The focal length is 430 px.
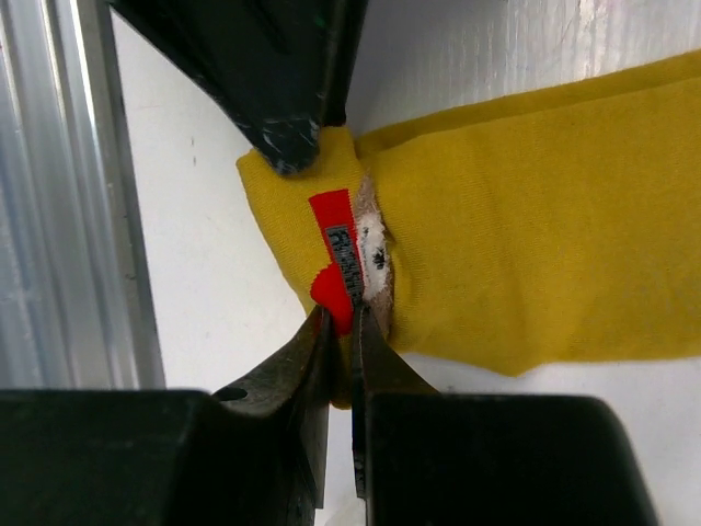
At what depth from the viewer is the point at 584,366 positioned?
0.143 m

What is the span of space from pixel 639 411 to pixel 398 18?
0.152 metres

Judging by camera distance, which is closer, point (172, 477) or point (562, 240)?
point (172, 477)

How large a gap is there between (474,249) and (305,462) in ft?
0.279

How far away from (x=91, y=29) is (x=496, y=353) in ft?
0.684

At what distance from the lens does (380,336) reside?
11.2 cm

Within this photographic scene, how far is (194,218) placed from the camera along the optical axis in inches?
7.22

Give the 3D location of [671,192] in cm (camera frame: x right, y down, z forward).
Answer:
(8.8, -1.9, 12.0)

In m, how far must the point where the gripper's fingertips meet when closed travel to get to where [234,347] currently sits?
0.068

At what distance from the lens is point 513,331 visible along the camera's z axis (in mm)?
139

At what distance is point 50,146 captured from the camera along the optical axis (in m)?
0.199

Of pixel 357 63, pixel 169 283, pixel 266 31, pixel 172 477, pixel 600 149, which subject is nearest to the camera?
pixel 172 477

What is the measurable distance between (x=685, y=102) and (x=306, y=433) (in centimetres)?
12.9

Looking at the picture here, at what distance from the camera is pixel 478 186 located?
5.26 inches

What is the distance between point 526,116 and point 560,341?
2.81 inches

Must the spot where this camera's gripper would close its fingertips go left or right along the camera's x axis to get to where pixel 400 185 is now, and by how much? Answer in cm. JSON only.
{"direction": "right", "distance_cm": 1.8}

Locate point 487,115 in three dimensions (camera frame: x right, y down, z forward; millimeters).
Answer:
(41, -46, 135)

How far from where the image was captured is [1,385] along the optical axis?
0.243 m

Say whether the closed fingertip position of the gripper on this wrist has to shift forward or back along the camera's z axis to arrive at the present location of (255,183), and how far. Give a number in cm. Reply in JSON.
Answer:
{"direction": "back", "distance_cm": 1.9}

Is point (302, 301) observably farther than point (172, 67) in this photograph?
No

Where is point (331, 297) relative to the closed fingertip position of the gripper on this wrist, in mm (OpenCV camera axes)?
(-3, -7, -17)

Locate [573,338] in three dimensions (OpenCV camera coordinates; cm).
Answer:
(6.8, 2.5, 13.6)

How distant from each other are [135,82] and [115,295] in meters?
0.098

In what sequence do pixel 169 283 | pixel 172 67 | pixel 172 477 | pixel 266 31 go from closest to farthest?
pixel 172 477
pixel 266 31
pixel 172 67
pixel 169 283

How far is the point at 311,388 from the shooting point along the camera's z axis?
0.085 metres

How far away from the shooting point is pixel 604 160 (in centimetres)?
12.4

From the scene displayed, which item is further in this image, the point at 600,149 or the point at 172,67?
the point at 172,67
